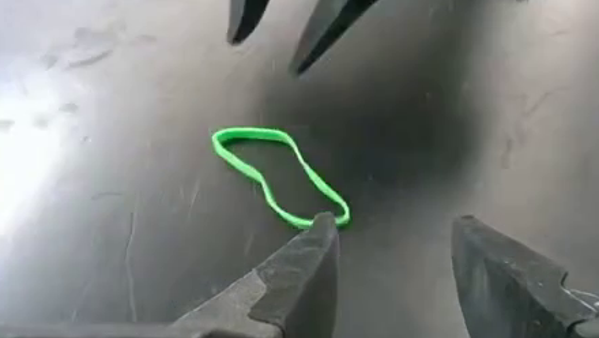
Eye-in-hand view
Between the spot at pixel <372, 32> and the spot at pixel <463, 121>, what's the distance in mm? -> My estimate is 83 mm.
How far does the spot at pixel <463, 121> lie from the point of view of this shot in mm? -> 221 mm from the camera.
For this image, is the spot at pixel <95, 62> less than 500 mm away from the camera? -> yes
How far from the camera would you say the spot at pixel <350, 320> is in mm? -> It's roughly 179 mm from the lens.
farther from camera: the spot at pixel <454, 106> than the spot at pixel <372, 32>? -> no
